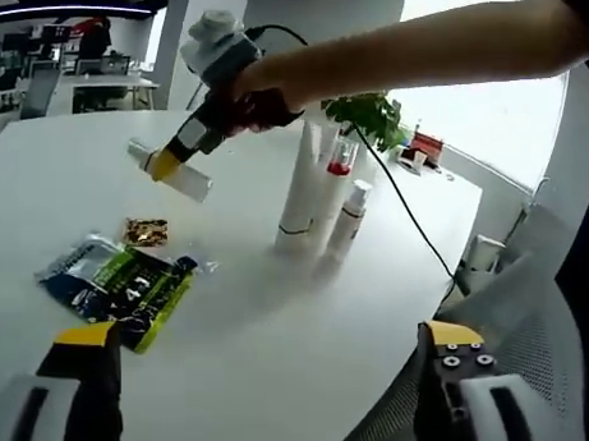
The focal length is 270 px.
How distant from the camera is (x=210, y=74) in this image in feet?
0.745

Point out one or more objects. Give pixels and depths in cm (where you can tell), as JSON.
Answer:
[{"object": "round white table", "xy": [239, 334], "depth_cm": 24.8}, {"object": "clear-capped white pump bottle", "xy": [191, 182]}]

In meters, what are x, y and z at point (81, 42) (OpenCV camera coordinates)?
(-3.064, -2.579, 2.334)

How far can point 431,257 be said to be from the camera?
49.4 centimetres

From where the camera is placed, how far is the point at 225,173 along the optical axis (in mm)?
579

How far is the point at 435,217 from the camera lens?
70.7cm

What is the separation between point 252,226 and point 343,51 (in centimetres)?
29.3

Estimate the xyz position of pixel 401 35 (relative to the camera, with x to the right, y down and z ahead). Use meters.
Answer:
(0.096, -0.154, 0.176)

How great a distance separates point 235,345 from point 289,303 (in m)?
0.088

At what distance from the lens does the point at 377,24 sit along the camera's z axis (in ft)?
7.141

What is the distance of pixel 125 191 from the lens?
400mm

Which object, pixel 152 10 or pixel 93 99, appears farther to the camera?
pixel 152 10

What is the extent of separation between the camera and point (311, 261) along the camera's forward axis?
1.265 feet

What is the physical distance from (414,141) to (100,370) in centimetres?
184.7

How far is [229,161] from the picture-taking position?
64.6 centimetres

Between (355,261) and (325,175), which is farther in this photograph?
(355,261)

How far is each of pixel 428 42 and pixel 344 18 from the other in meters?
3.071

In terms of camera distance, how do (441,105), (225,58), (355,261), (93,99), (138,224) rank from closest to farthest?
(225,58) → (138,224) → (355,261) → (441,105) → (93,99)
